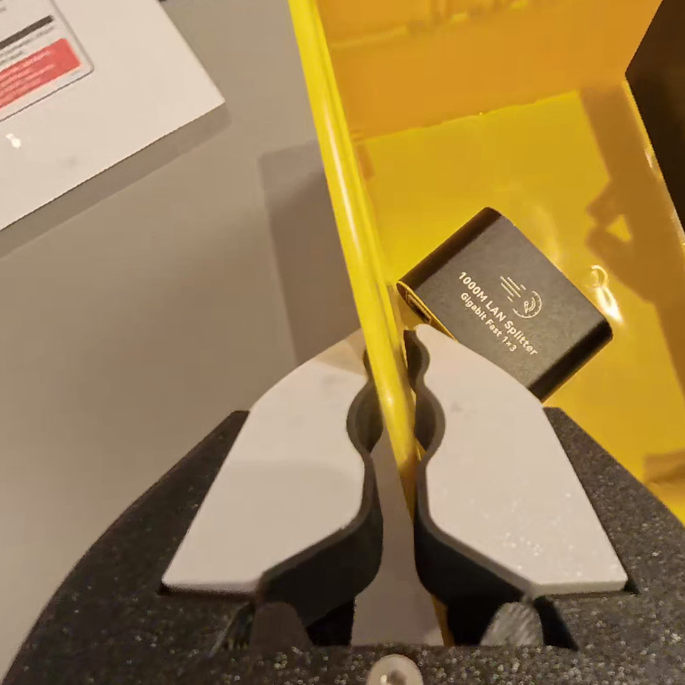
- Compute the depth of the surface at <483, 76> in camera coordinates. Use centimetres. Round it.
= 20
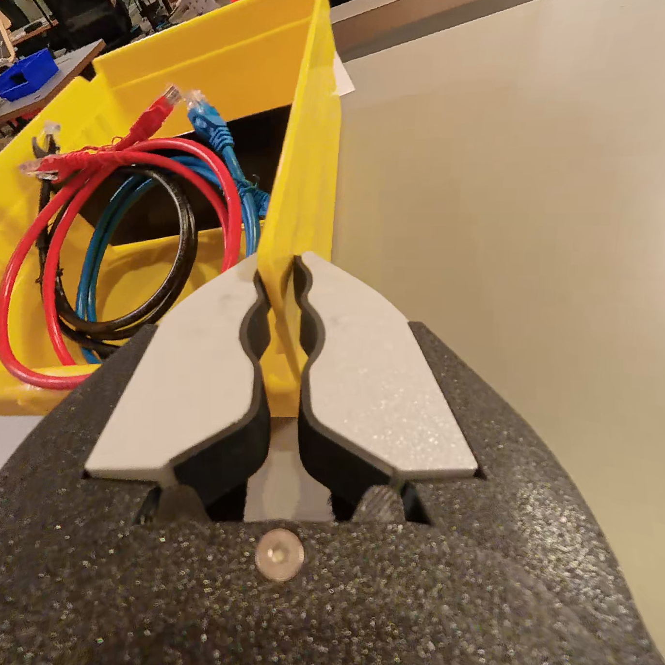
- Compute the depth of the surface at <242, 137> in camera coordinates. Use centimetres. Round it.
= 22
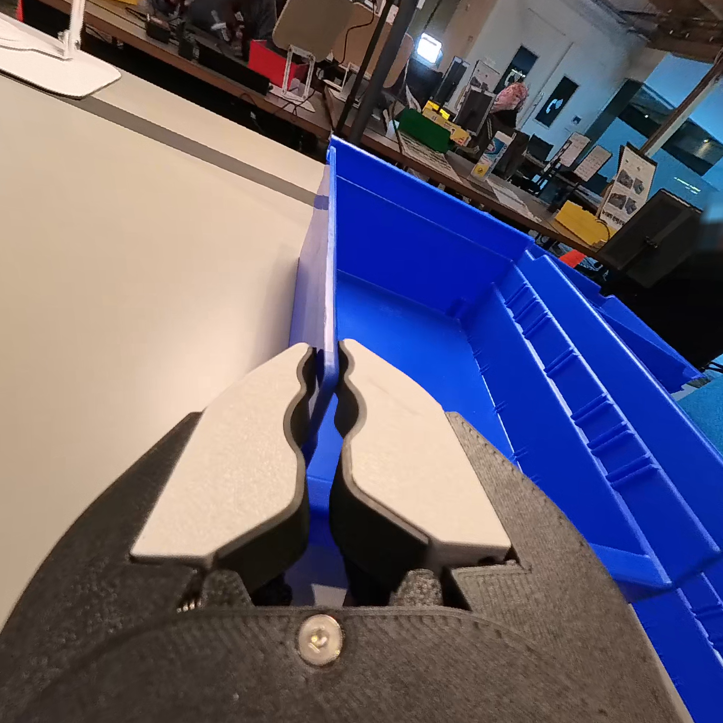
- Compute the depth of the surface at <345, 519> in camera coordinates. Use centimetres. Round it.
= 8
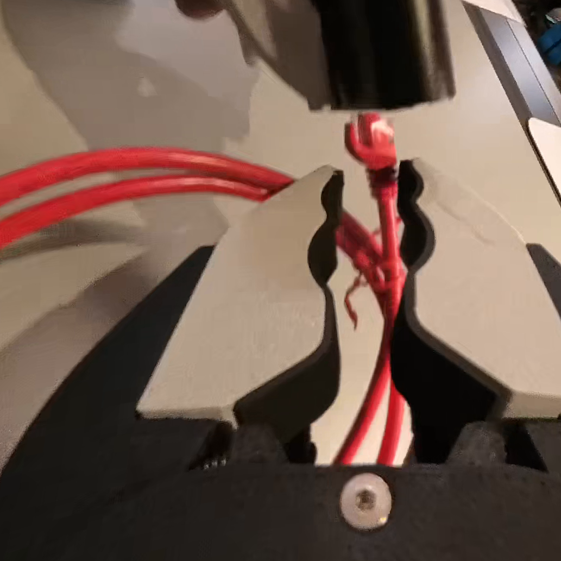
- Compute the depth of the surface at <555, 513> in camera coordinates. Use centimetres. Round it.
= 5
